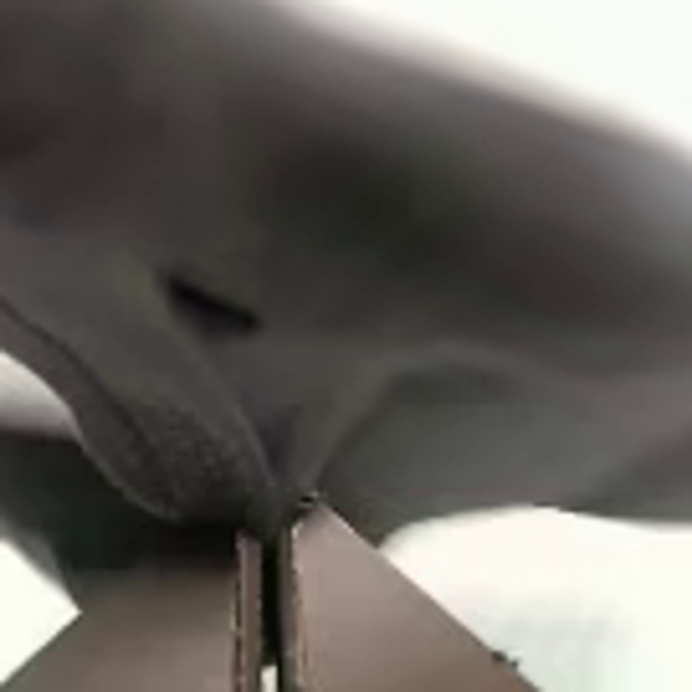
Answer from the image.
Which is nearest the camera out of the spot at pixel 689,638 and the spot at pixel 7,638? Reply in plain English.
Answer: Comparing the spot at pixel 689,638 with the spot at pixel 7,638, the nearer to the camera is the spot at pixel 7,638.
What is the depth value of the spot at pixel 581,566? Reply in plain English.
Answer: Measured from the camera, the spot at pixel 581,566 is 66.5 cm away.
Tell me the distance from the viewpoint to the spot at pixel 622,627. Reply in plain English.
Answer: The z-distance from the camera to the spot at pixel 622,627 is 68.7 cm.
How distant is the spot at pixel 510,7 from the spot at pixel 602,561? Reply in plain English.
Answer: The 3D distance between the spot at pixel 602,561 and the spot at pixel 510,7 comes to 29.8 cm.
